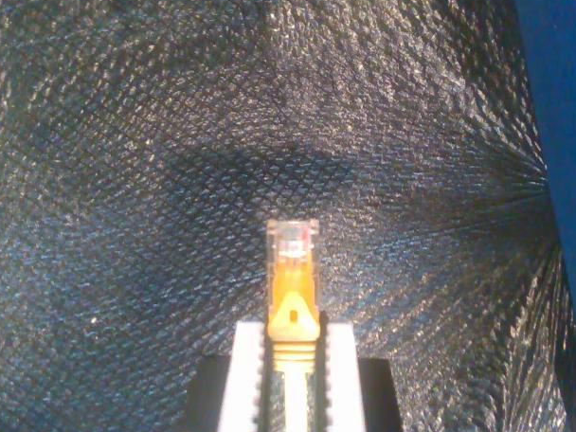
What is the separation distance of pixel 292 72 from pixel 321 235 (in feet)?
0.433

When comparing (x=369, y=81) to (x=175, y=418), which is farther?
(x=369, y=81)

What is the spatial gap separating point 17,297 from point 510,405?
1.242 ft

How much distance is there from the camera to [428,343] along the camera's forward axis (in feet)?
1.456

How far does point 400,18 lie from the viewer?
18.29 inches

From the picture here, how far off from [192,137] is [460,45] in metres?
0.229

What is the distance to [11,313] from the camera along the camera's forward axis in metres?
0.439

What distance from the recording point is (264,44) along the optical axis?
460 mm

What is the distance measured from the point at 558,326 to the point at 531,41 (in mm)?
232

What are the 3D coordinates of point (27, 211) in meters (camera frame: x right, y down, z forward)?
(-0.198, -0.003, 0.446)

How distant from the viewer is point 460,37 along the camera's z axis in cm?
46.7

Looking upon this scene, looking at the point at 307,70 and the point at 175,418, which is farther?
the point at 307,70

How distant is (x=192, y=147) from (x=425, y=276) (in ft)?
0.684

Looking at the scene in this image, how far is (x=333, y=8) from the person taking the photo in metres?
0.463

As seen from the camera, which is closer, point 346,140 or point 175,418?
point 175,418

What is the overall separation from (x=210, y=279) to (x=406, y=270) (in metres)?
0.153

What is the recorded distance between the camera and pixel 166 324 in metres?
0.440

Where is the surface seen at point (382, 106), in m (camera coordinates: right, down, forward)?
(0.076, -0.088, 0.462)

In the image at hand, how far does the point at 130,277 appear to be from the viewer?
44.3 centimetres

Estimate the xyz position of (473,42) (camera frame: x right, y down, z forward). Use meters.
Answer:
(0.151, -0.141, 0.468)

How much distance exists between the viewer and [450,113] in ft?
1.524
